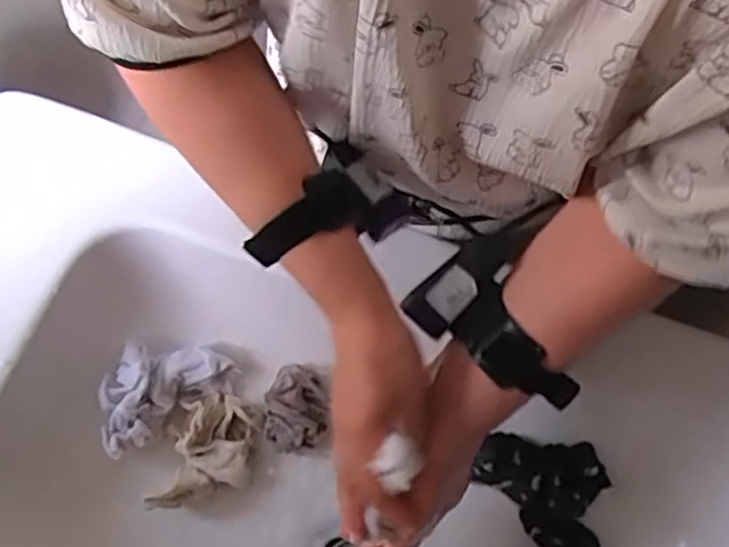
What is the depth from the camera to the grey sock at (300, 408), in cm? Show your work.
Edge pixels: (296, 363), (296, 452)
True span across the view ~ 7.8 cm
Apparent span = 452 - 363 = 89 px
Focal length ~ 700 px
Distance from the camera = focal length * true span / apparent span = 700 * 7.8 / 89 = 61.3 cm
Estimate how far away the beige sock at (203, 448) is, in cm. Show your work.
Edge pixels: (146, 507), (261, 415)
True span across the view ~ 13.1 cm
Apparent span = sqrt((261 - 146)**2 + (507 - 415)**2) = 147 px
Distance from the camera = focal length * true span / apparent span = 700 * 13.1 / 147 = 62.4 cm
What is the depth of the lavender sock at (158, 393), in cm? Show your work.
Edge pixels: (102, 444), (236, 364)
True span across the view ~ 14.2 cm
Apparent span = sqrt((236 - 102)**2 + (444 - 364)**2) = 156 px
Distance from the camera = focal length * true span / apparent span = 700 * 14.2 / 156 = 63.7 cm
